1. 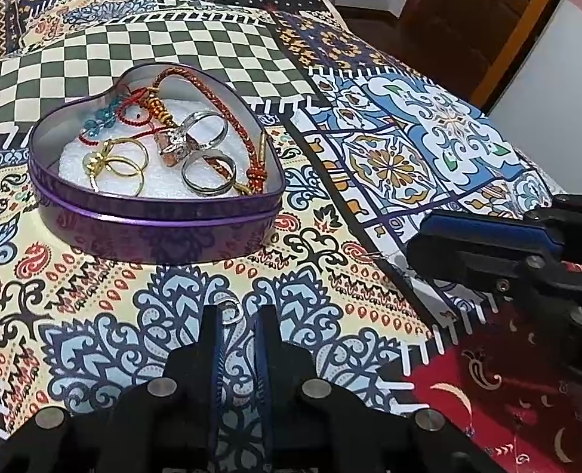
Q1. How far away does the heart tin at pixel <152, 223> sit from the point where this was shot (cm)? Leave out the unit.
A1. 11

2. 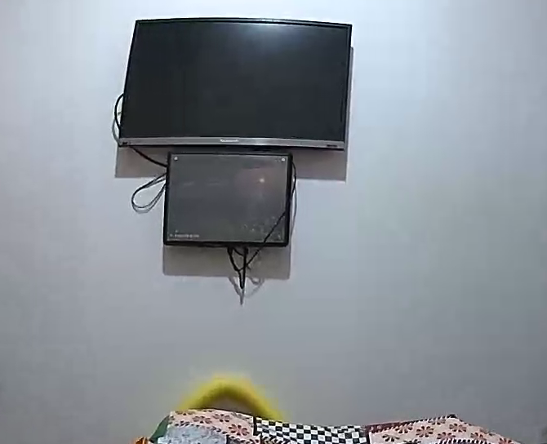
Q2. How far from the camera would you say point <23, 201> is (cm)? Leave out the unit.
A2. 159

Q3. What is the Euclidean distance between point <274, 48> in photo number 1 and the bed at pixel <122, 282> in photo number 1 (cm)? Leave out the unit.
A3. 22

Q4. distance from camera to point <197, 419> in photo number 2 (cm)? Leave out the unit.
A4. 90

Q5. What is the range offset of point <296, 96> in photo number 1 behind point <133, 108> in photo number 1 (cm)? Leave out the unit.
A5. 8

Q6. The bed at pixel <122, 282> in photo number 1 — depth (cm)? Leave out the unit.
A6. 12

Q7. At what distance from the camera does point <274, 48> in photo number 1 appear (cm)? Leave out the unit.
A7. 26

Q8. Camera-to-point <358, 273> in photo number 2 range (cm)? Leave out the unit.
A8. 160

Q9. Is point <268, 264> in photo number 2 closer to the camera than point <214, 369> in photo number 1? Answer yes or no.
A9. No.

